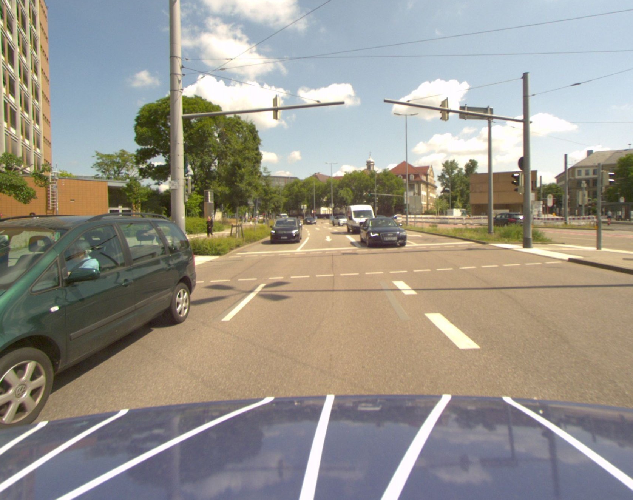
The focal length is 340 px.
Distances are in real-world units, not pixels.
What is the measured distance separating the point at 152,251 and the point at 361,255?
10456mm

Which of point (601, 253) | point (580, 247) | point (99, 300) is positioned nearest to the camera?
point (99, 300)

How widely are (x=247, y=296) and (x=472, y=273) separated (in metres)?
6.22

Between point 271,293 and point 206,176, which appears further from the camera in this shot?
point 206,176

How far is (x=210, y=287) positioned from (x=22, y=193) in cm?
2576

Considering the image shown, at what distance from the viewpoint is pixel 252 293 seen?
8.31 meters

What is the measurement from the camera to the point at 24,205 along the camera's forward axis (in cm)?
3015

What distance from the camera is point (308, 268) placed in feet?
38.8

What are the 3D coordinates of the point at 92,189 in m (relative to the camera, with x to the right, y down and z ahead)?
(-20.77, -5.80, 32.70)

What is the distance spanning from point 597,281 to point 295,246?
14263 millimetres

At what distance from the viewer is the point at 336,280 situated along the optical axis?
9.40 metres

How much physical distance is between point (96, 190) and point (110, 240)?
34.4 meters

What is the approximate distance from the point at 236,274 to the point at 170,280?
5920mm

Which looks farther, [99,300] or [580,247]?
[580,247]

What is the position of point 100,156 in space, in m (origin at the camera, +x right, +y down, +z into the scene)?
(-46.05, -20.27, 74.60)

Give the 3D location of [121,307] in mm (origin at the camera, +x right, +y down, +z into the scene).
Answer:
(-2186, 631, 4037)

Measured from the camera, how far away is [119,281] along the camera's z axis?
413 cm

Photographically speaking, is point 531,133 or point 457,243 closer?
point 531,133

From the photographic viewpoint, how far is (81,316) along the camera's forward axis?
11.5 ft

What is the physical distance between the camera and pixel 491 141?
19.5m

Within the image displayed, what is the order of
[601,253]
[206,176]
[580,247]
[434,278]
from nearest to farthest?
[434,278] < [601,253] < [580,247] < [206,176]

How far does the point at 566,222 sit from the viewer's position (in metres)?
32.4

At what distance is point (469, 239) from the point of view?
1860 centimetres
